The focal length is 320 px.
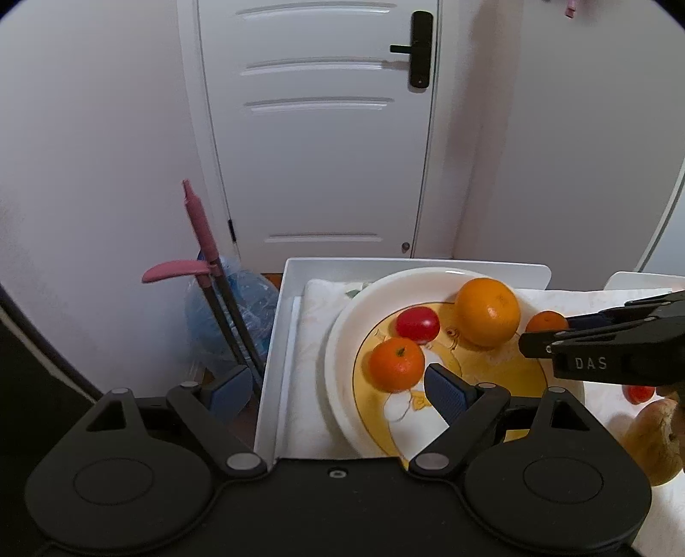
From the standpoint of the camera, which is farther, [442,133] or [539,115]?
[442,133]

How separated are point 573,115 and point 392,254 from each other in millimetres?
958

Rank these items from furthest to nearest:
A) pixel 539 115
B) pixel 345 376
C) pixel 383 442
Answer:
pixel 539 115, pixel 345 376, pixel 383 442

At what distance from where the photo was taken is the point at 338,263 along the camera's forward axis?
28.2 centimetres

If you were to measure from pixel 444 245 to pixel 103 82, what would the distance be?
1.344m

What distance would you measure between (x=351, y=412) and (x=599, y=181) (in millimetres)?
631

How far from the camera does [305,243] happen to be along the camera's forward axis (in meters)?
1.314

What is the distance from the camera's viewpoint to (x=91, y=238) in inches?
20.08

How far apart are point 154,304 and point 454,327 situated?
795 millimetres

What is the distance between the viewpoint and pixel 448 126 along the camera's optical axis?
3.081 feet

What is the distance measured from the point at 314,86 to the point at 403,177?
455 millimetres

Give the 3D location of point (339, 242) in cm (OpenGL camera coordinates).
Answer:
(0.7, 22.9, -131.4)

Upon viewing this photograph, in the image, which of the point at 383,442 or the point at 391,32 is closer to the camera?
the point at 383,442

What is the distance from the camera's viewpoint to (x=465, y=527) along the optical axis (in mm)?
41

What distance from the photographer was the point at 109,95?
468 millimetres

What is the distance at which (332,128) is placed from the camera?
3.177 feet

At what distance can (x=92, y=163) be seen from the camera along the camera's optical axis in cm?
47.4

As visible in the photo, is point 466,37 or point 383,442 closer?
point 383,442

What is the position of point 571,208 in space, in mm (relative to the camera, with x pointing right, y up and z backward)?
(512, 194, -544)

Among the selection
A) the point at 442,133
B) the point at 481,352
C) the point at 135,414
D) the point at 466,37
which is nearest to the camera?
the point at 135,414

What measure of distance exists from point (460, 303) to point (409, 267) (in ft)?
0.200

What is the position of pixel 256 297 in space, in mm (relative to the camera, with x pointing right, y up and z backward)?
(-210, 1, -812)

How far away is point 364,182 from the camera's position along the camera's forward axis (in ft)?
3.662
